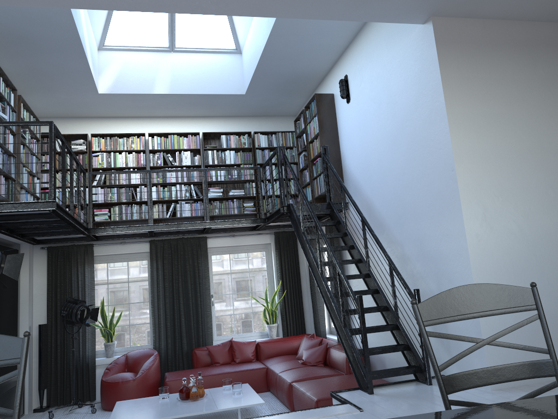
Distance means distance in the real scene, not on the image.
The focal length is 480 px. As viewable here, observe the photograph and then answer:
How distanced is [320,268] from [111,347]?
4064 mm

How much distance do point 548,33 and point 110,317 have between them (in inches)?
269

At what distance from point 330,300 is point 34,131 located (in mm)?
4795

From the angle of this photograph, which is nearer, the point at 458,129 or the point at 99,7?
the point at 99,7

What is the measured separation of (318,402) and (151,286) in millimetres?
3889

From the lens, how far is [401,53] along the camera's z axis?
16.6ft

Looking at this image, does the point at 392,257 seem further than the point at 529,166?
Yes

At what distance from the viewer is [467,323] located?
13.6ft

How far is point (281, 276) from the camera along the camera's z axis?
8243mm

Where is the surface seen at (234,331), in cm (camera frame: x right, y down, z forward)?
(-76, 238, 815)

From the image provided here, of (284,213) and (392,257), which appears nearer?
(392,257)

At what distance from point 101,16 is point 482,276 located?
593cm

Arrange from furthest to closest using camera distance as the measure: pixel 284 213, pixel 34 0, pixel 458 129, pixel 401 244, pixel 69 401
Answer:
pixel 69 401 → pixel 284 213 → pixel 401 244 → pixel 458 129 → pixel 34 0

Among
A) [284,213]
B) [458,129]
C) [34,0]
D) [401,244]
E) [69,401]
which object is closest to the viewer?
[34,0]

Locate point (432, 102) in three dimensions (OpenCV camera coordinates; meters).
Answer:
(1.45, -0.82, 4.54)

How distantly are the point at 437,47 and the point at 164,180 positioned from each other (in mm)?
5006

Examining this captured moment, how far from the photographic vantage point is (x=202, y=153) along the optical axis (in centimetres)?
831

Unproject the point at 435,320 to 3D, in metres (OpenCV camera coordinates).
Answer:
(0.47, 0.39, 1.45)

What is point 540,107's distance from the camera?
4586 mm

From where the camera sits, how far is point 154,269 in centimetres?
783

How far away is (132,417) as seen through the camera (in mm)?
5220

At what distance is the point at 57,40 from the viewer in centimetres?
567

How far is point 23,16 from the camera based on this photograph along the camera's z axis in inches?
202
